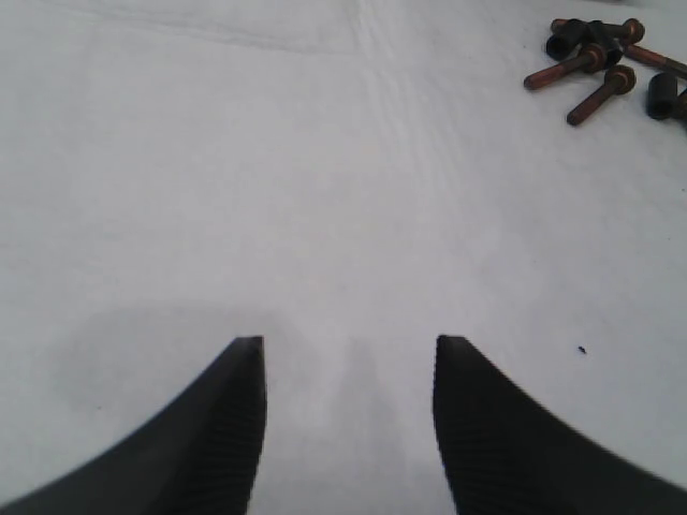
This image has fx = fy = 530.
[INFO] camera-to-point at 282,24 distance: 12.6 in
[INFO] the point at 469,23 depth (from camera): 14.9 in
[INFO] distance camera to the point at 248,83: 11.2 in
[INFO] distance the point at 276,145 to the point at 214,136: 1.2 in
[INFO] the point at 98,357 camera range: 7.4 in
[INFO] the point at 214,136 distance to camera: 10.1 in
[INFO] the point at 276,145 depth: 10.5 in
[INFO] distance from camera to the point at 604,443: 8.9 in
